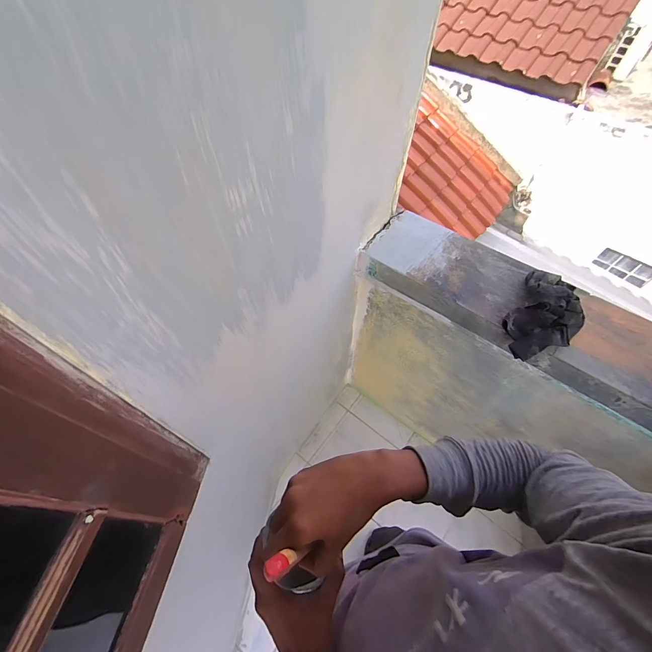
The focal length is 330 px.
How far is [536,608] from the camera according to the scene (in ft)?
0.73

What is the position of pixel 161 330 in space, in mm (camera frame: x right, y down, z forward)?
(-204, 5, 405)

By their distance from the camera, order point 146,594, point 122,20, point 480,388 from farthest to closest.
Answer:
1. point 480,388
2. point 146,594
3. point 122,20

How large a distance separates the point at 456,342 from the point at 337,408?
79.3cm

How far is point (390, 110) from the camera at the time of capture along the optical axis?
61.5cm

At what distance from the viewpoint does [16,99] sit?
211mm

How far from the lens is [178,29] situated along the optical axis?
264 mm

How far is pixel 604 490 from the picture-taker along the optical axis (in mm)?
297

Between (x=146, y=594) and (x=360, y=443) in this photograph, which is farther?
(x=360, y=443)

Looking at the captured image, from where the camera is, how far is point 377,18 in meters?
0.44

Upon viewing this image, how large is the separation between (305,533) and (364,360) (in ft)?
3.49

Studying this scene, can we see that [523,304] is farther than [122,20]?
Yes

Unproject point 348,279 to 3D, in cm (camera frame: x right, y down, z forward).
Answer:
(6.3, -12.7, 90.0)

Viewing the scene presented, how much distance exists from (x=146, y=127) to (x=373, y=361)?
3.683 feet

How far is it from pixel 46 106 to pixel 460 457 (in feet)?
1.53

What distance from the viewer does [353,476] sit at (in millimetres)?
326

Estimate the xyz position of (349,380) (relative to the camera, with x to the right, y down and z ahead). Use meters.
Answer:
(0.114, 0.265, 1.587)

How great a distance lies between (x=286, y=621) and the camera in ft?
1.21

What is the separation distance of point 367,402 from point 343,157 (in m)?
1.24

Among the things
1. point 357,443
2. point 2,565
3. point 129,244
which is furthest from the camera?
point 357,443

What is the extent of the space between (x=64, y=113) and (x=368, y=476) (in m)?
0.39

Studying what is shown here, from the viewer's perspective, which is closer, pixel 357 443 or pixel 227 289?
pixel 227 289

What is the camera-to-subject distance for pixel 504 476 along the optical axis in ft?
1.19
